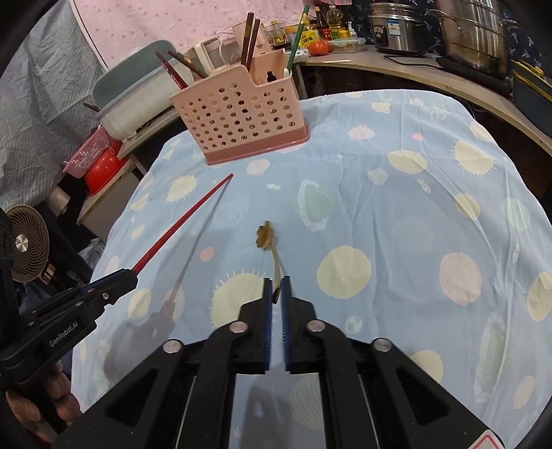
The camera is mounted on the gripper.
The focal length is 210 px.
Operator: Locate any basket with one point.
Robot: [241, 121]
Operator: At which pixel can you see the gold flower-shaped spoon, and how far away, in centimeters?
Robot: [265, 236], 22 centimeters
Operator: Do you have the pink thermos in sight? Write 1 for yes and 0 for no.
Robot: 0
